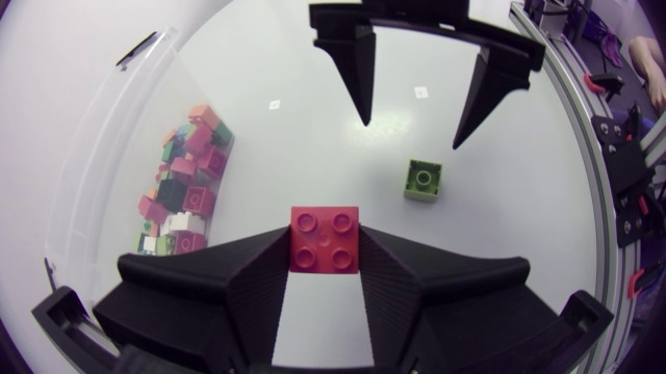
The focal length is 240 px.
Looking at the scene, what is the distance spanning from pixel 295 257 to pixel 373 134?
18.5 centimetres

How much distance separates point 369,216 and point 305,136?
12.2 centimetres

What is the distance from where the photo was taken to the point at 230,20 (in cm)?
54.5

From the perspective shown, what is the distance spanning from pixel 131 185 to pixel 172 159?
0.057 meters

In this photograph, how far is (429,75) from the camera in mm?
266

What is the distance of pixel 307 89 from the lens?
0.311 meters

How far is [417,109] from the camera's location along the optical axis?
0.250 metres

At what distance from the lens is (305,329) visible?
186mm

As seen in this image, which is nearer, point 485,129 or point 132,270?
point 132,270

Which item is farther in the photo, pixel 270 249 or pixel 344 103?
pixel 344 103

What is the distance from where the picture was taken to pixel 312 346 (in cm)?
17.7

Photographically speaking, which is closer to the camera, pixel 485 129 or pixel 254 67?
pixel 485 129

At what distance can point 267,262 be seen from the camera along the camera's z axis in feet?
0.226

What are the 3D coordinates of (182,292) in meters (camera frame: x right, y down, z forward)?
(-0.029, 0.026, 0.038)

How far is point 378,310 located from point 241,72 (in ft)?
1.383

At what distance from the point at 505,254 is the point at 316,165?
0.711ft

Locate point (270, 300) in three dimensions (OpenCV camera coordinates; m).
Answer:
(-0.018, 0.044, 0.069)

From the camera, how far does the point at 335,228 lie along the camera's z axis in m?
0.100

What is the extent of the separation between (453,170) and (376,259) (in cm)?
17.8

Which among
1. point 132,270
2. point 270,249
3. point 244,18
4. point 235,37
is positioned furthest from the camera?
point 244,18

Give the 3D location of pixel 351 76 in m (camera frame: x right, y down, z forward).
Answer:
(0.020, -0.066, 0.157)

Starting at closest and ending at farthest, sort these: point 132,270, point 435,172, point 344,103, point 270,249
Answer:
point 132,270 → point 270,249 → point 435,172 → point 344,103

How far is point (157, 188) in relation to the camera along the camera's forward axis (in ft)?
0.599
